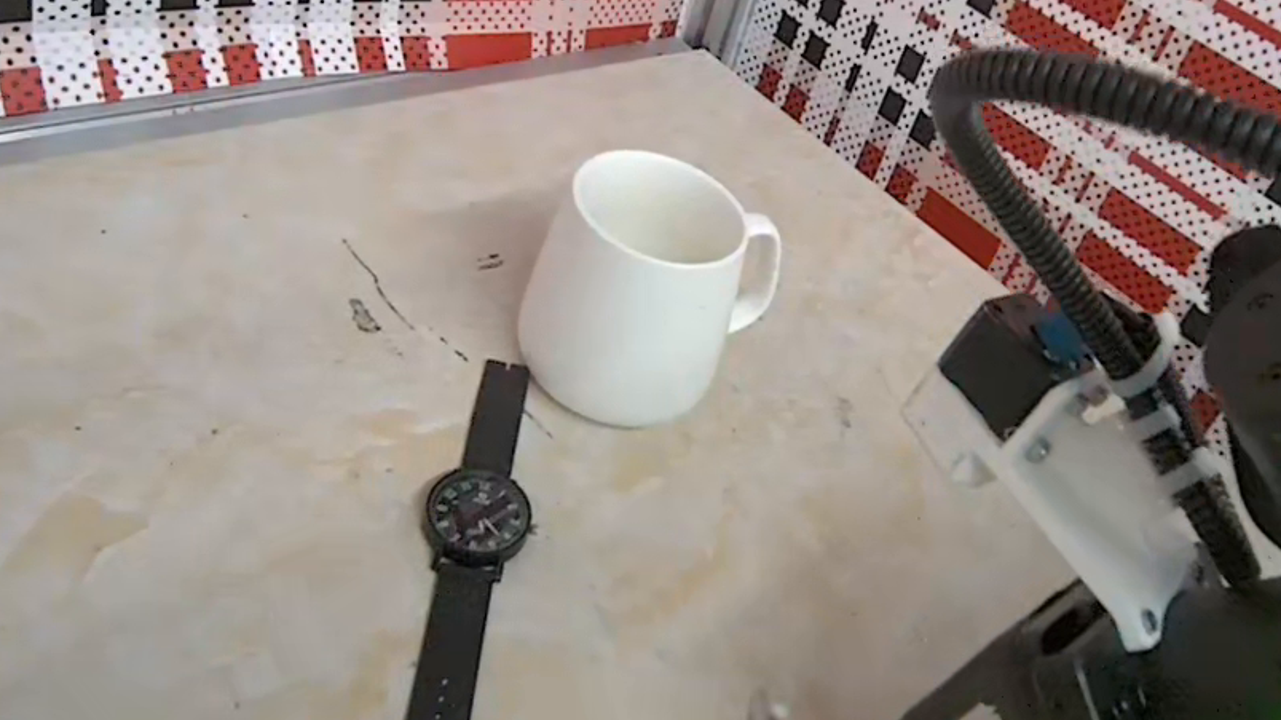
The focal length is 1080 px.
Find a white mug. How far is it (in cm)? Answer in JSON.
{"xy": [638, 305], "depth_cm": 44.4}
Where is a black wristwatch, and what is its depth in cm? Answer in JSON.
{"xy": [479, 518], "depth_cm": 41.1}
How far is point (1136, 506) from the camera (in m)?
0.275
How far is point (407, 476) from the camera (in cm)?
42.4
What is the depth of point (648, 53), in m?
0.832
